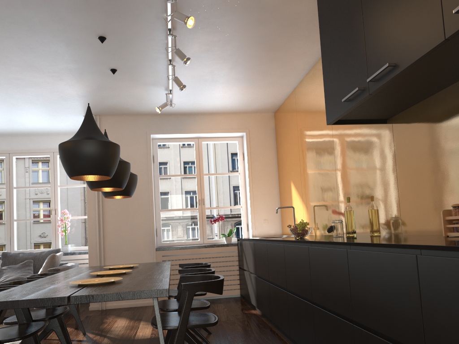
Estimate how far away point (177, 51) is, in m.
3.506
